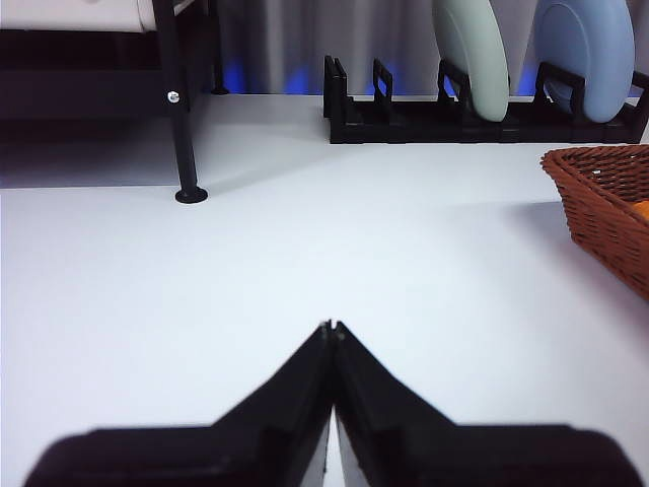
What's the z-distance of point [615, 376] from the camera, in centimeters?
26.3

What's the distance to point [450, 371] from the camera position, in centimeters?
26.3

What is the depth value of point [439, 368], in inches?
10.4

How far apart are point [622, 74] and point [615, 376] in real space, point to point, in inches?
16.1

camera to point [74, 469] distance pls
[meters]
0.051

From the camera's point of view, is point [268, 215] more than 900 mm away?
No

